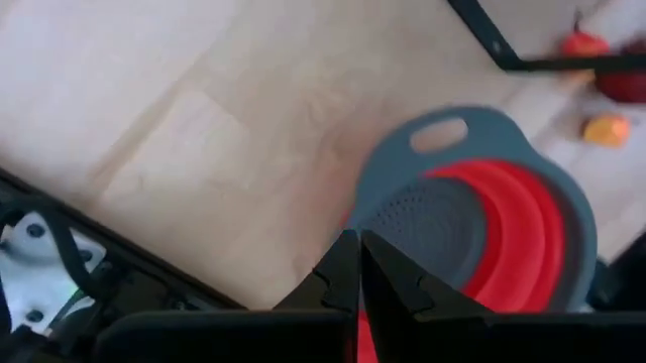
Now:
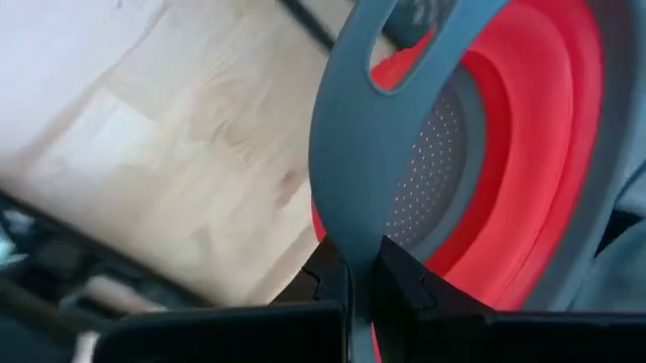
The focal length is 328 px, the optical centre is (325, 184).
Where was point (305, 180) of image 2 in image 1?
hidden
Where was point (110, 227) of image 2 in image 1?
[192, 256]
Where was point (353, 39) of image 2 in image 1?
moved
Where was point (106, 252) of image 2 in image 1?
[187, 287]
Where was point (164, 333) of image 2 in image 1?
on the gripper
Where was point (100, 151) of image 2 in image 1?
[183, 164]
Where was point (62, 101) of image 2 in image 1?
[140, 101]
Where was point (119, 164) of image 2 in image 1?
[205, 181]
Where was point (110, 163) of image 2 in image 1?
[194, 179]
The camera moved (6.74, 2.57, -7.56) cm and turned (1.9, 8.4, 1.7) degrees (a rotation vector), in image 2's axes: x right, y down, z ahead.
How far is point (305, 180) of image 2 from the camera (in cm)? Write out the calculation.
Match in image 1: hidden, so can't triangulate
Estimated depth ≈ 36.0 cm
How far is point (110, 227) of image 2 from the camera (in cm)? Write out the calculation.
Match in image 1: (192, 256)
Lens distortion: small
Corrected for the turn = (192, 256) rotated by (-1.9, -8.4, -1.7) degrees = (133, 278)
Disparity in y = 278 − 227 = 51 px
Pixels from centre = 278 − 184 = 94 px
Depth = (focal length × move down − pixels from centre × move ahead) / disparity = (328 × 2.57 − 94 × (-7.56)) / 51 = (842.96 − (-710.64)) / 51 = 1553.6 / 51 = 30.5 cm
